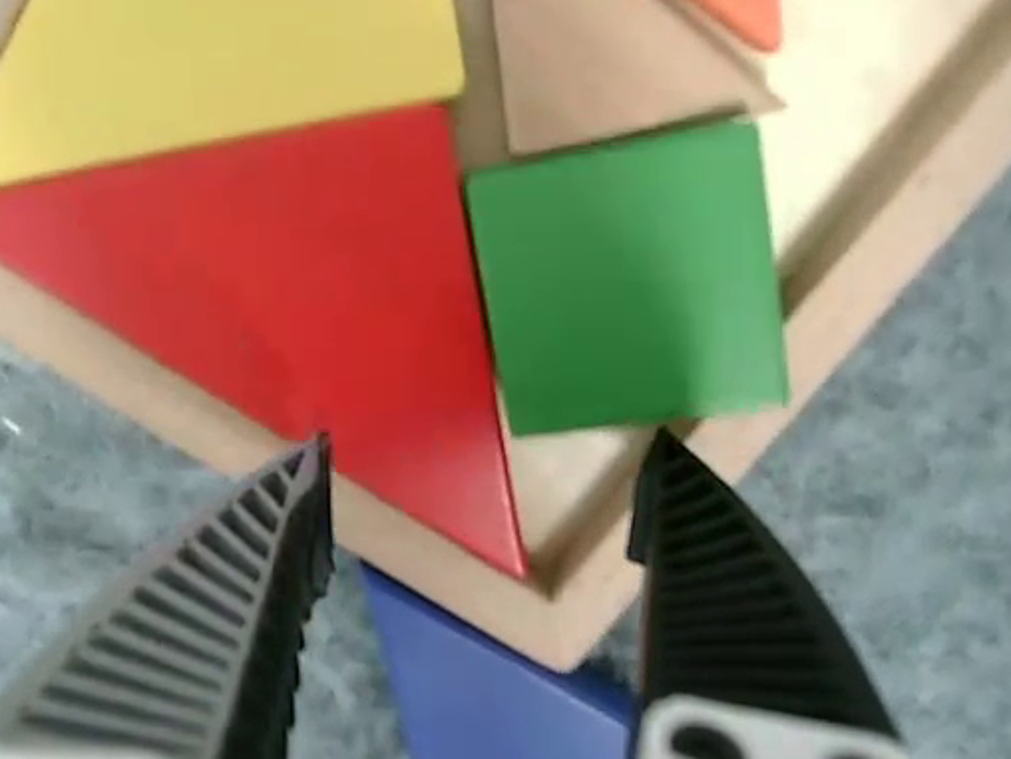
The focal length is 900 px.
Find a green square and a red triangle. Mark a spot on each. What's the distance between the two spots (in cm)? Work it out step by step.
Green square: pixel (623, 253), depth ≈ 10.9 cm
Red triangle: pixel (293, 269), depth ≈ 11.2 cm
Offset across the image ≈ 4.0 cm
Depth offset = 11.2 − 10.9 = 0.3 cm
Total distance = √(offset across the image² + depth offset²) = √(4.0² + 0.3²) = 4.0 cm
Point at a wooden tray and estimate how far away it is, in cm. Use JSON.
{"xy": [920, 66], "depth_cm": 10.8}
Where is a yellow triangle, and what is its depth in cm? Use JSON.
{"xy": [213, 4], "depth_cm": 10.1}
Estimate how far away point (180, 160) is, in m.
0.108
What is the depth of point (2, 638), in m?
0.144
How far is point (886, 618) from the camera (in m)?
0.137
